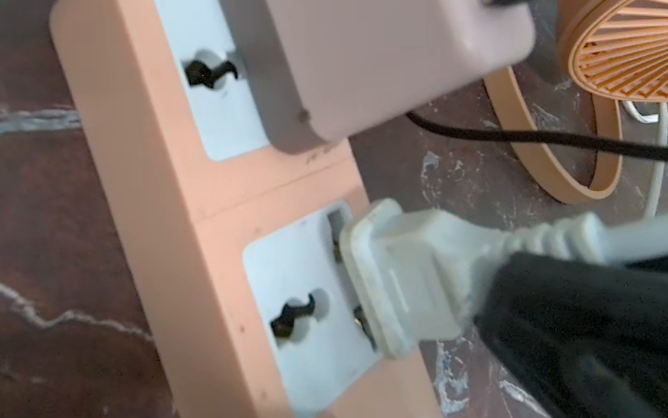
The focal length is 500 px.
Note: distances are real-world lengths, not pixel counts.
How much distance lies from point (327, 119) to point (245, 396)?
5.0 cm

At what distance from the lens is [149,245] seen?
0.324 ft

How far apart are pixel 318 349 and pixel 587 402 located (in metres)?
0.04

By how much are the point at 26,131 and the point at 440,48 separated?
8.2cm

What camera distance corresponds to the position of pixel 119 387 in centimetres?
10.1

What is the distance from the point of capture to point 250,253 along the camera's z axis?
3.75 inches

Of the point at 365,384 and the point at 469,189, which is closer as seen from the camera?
the point at 365,384

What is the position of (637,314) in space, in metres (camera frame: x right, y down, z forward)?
(0.039, 0.013, 0.077)

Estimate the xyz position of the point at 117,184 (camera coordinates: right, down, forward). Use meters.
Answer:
(-0.046, -0.005, 0.100)

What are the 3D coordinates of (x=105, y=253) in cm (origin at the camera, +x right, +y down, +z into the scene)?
(-5.0, 0.9, 10.3)

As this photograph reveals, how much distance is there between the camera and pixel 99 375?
3.88 inches

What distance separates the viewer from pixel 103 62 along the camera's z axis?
0.09 metres

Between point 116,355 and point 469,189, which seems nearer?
point 116,355

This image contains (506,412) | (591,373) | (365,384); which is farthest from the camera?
(506,412)

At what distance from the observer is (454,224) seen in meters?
0.10

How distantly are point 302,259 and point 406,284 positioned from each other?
20mm

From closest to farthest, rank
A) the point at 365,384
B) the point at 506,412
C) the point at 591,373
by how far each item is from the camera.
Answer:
1. the point at 591,373
2. the point at 365,384
3. the point at 506,412

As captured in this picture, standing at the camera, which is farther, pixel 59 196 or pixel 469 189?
pixel 469 189

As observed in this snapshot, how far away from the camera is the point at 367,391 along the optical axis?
0.11 meters

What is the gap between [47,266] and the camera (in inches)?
3.69

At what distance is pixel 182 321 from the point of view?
98 mm
